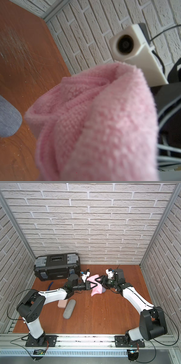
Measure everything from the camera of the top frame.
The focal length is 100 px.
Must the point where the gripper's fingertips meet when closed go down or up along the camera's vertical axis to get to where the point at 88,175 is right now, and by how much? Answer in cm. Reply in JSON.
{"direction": "up", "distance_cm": 1.9}

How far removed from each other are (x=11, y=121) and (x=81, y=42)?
1.634ft

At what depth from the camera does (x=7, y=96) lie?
21.3 cm

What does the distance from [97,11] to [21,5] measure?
343 mm

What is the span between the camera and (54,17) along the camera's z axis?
0.548 metres

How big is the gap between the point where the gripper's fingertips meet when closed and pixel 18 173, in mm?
187

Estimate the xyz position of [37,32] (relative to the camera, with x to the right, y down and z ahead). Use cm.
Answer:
(-22.9, -23.4, 41.8)

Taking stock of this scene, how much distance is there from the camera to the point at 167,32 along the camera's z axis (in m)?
0.488

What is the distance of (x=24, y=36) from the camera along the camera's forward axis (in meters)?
0.335

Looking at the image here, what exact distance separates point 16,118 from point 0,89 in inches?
2.91

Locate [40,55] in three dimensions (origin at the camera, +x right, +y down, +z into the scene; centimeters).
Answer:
(-19.5, -12.5, 37.5)

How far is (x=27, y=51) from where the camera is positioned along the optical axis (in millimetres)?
320

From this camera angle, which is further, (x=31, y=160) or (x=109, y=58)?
(x=109, y=58)

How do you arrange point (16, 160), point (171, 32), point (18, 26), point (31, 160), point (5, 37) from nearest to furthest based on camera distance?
1. point (16, 160)
2. point (31, 160)
3. point (5, 37)
4. point (18, 26)
5. point (171, 32)

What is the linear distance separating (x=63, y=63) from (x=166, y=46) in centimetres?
49.2

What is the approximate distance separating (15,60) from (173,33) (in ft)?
2.062

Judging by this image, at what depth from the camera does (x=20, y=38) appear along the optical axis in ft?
1.040

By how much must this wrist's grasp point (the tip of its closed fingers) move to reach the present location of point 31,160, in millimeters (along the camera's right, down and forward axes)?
(-122, 94, 116)

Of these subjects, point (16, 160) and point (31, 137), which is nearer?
point (16, 160)

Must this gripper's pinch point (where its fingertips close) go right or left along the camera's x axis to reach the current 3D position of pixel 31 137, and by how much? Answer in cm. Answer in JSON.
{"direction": "left", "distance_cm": 13.4}

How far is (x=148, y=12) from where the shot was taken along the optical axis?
1.572ft

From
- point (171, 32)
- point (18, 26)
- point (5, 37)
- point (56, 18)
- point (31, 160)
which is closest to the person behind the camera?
point (31, 160)

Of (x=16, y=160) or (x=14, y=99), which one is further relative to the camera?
(x=14, y=99)

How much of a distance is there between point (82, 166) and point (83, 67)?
57.4 cm

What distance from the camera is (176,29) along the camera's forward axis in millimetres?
481

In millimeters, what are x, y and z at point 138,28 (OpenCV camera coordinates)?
(54, -66, 124)

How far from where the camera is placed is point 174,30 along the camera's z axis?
48.3cm
